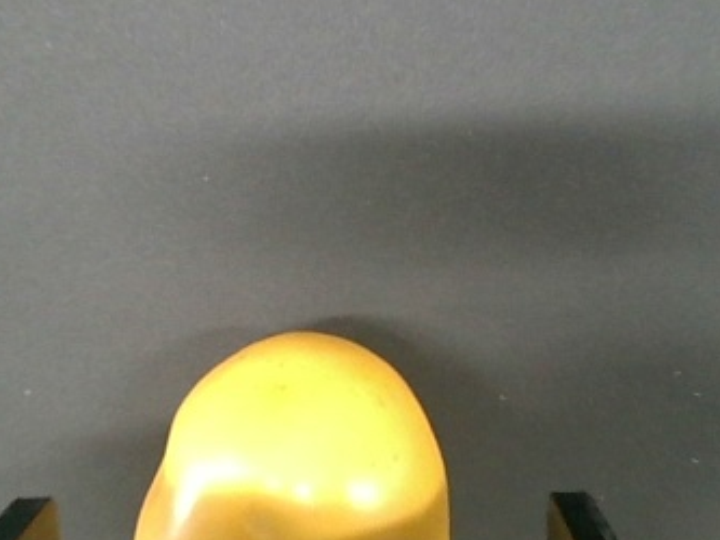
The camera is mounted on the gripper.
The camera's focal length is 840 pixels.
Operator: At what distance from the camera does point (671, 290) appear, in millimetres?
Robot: 191 millimetres
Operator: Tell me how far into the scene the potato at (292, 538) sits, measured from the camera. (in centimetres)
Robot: 15.0 centimetres
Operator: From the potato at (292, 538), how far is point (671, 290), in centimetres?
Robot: 10.2 centimetres
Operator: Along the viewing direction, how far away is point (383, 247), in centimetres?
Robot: 18.9 centimetres
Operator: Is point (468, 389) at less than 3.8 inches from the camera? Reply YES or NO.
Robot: NO
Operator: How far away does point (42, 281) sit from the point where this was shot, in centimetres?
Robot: 19.2 centimetres
